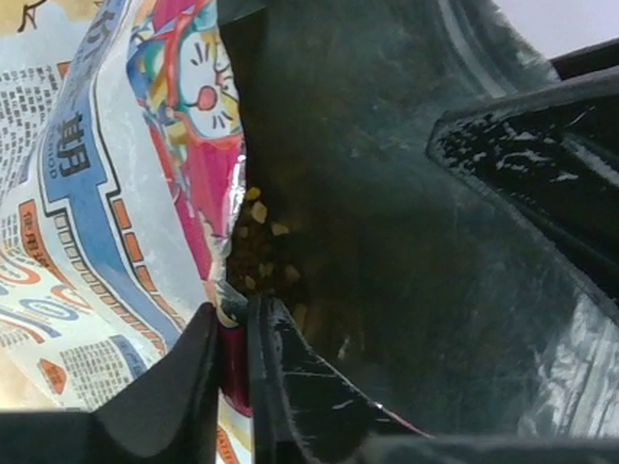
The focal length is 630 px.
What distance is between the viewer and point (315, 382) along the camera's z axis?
9.8cm

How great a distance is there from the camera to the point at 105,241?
0.18 metres

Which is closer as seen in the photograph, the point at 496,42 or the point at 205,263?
the point at 205,263

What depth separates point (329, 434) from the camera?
7.7 centimetres

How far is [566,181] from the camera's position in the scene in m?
0.14

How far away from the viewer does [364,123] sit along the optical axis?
0.20 metres

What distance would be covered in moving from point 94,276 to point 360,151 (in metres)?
0.09

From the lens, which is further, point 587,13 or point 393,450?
point 587,13

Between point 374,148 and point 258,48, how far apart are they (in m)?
0.05

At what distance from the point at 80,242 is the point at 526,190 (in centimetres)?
12.6

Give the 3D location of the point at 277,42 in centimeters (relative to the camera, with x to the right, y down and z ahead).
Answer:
(-1.1, -5.9, 19.6)

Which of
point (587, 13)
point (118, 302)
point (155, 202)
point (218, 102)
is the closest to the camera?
point (218, 102)

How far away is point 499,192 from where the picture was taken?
0.509 ft

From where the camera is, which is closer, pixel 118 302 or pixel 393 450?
pixel 393 450

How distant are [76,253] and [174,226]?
0.189 feet

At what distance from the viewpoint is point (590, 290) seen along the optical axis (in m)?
0.15

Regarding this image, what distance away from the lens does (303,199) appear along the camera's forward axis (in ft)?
0.69

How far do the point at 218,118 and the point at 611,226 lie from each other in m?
0.08

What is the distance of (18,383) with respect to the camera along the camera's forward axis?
0.37m

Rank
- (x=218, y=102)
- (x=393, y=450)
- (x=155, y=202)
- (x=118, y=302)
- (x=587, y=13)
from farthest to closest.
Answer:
1. (x=587, y=13)
2. (x=118, y=302)
3. (x=155, y=202)
4. (x=218, y=102)
5. (x=393, y=450)

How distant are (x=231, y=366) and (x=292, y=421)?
5.4 cm

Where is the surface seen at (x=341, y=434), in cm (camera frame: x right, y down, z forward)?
(0.4, 2.5, 7.8)

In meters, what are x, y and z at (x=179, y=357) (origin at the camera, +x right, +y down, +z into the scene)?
(-0.023, 0.022, 0.106)
